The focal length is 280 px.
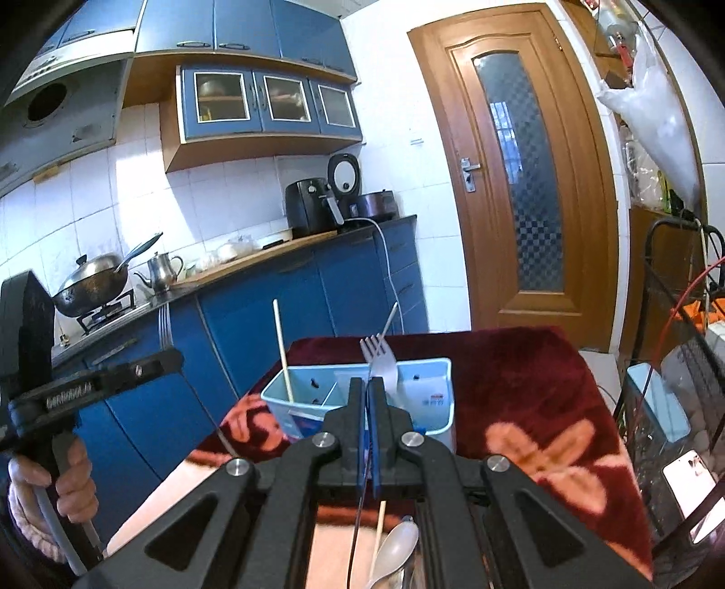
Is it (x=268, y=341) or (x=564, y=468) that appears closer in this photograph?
(x=564, y=468)

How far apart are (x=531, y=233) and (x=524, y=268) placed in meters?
0.190

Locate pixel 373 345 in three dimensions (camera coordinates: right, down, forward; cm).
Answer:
(0.9, 3.0, 26.7)

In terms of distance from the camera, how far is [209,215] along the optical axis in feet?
3.659

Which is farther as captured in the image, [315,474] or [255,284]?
[255,284]

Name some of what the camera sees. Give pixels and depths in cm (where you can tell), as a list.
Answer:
- wire rack [671,408]
- dark red flowered cloth [521,376]: 35.2 cm
- chopstick [379,530]: 19.8 cm
- thin metal utensil [393,311]
- holder [435,394]: 26.6 cm
- white spoon [394,553]

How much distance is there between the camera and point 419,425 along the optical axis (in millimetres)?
286

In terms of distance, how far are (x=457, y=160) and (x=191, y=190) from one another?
1311 mm

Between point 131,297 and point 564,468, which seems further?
point 131,297

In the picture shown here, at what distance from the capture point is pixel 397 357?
49.8 centimetres

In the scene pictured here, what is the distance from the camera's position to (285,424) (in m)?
0.278

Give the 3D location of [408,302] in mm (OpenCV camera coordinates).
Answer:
(251, -68, 1547)

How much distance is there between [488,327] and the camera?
148.9 cm

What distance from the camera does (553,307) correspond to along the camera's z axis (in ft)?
3.976

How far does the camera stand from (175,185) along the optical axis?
0.956 meters

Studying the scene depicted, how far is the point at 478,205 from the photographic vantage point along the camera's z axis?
4.107 feet

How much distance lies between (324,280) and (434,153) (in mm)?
935

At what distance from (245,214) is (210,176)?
0.281 metres
